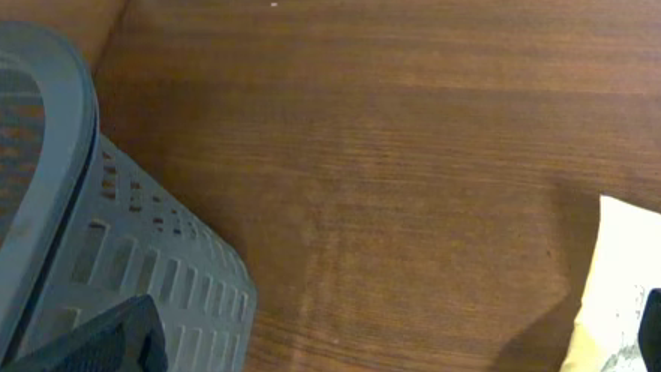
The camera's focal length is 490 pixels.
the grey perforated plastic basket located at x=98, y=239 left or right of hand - Left
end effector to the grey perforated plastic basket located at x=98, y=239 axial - 0.109 metres
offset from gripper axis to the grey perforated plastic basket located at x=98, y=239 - 0.140 metres to the left and 0.062 metres down
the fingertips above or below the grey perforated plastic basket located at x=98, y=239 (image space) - Below
